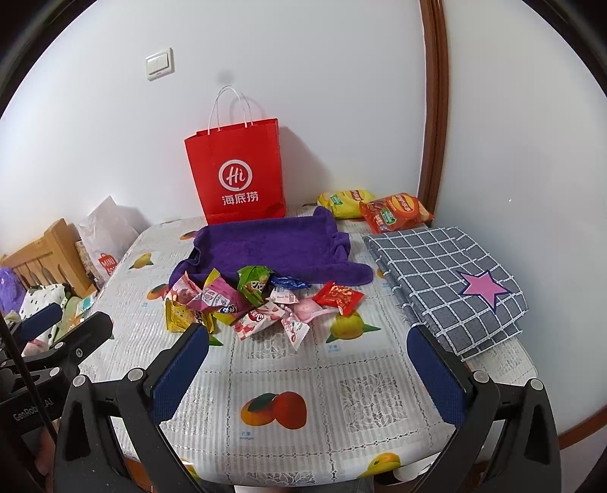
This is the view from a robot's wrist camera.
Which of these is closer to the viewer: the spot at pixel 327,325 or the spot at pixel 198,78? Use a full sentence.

Checking the spot at pixel 327,325 against the spot at pixel 198,78, the one with less depth is the spot at pixel 327,325.

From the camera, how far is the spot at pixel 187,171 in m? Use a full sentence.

The z-distance from the camera to the spot at pixel 187,171 is 0.615 meters.

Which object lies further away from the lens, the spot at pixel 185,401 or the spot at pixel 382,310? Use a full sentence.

When the spot at pixel 185,401 and the spot at pixel 382,310 are compared by camera distance, the farther is the spot at pixel 382,310.

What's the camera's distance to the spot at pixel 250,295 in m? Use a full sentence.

In this image, the depth of the spot at pixel 250,295 is roughly 0.359 meters.

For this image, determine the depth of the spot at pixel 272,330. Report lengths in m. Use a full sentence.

Measured from the camera, the spot at pixel 272,330 is 0.353 meters away.

